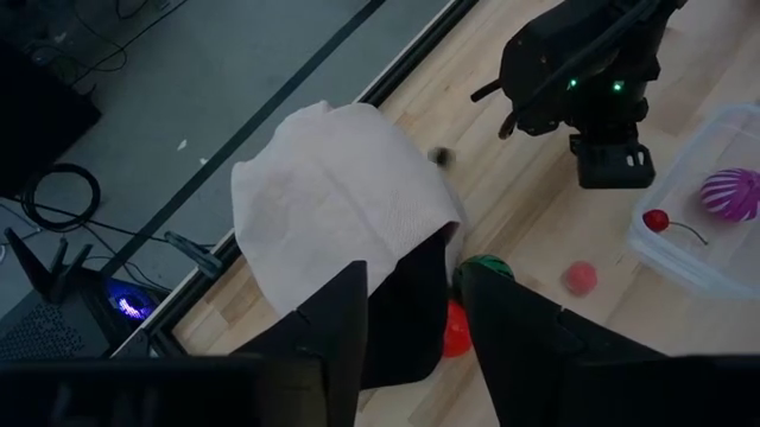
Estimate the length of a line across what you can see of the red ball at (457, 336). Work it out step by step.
Actual span ~ 4.8 cm
Edges: (456, 355), (459, 306)
Apparent span = sqrt((459 - 456)**2 + (355 - 306)**2) = 49 px
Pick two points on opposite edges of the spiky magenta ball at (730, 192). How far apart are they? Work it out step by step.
Actual span ~ 5.1 cm
Edges: (730, 170), (730, 220)
Apparent span = 220 - 170 = 50 px
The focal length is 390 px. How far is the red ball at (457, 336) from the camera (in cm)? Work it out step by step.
Depth = focal length * actual span / apparent span = 390 * 4.8 / 49 = 38.2 cm
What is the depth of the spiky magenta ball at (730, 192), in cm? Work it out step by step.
Depth = focal length * actual span / apparent span = 390 * 5.1 / 50 = 39.8 cm
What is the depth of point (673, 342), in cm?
37.5
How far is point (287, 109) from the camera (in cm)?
167.5
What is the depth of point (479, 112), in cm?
52.4
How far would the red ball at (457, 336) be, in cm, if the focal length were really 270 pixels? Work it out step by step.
Depth = focal length * actual span / apparent span = 270 * 4.8 / 49 = 26.4 cm
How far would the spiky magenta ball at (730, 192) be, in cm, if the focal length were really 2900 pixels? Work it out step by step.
Depth = focal length * actual span / apparent span = 2900 * 5.1 / 50 = 295.8 cm
